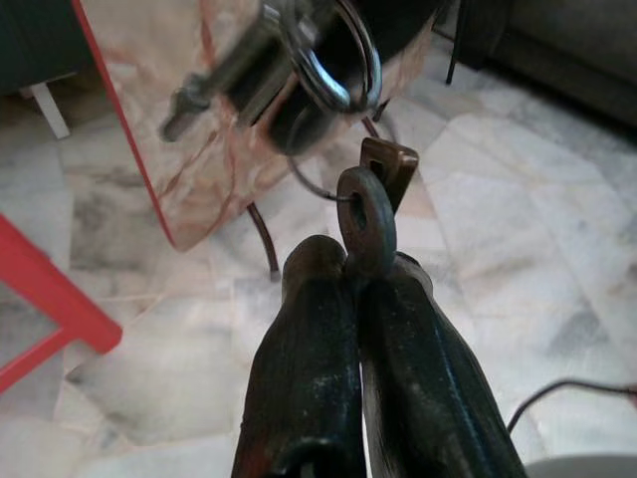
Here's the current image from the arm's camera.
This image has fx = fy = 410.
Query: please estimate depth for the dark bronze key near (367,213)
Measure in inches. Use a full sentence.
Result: Along the camera's viewing axis, the dark bronze key near (367,213) is 2.9 inches out.
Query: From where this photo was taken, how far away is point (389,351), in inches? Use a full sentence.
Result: From the viewpoint of this photo, point (389,351) is 2.5 inches away.
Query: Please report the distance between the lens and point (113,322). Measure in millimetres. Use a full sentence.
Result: Point (113,322) sits 836 millimetres from the camera.
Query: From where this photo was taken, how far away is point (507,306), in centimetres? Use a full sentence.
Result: Point (507,306) is at a depth of 97.5 centimetres.
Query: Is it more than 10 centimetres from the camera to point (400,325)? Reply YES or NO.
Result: NO
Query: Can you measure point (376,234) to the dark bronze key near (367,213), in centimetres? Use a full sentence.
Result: The real-world distance between point (376,234) and the dark bronze key near (367,213) is approximately 0.4 centimetres.
